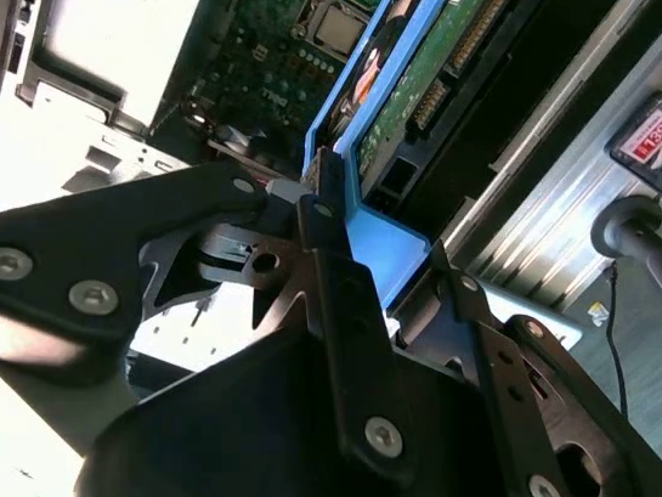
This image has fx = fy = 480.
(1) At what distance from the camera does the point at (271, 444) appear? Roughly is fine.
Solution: 0.07 m from the camera.
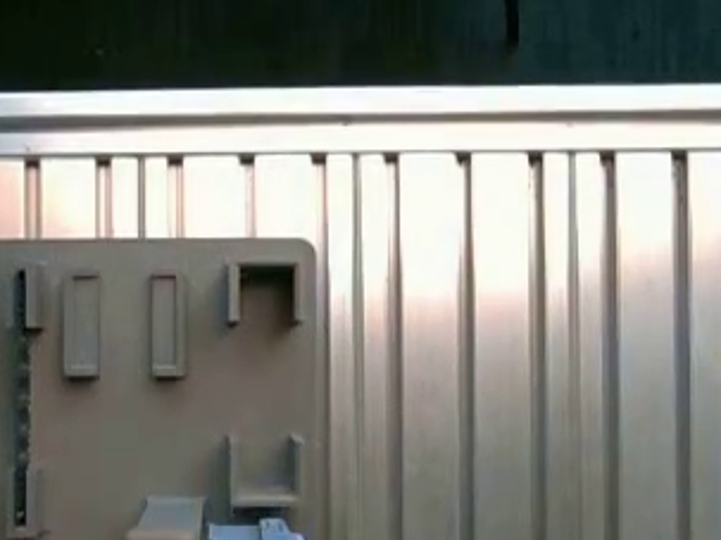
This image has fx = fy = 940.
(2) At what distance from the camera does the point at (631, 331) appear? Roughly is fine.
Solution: 0.55 m from the camera.
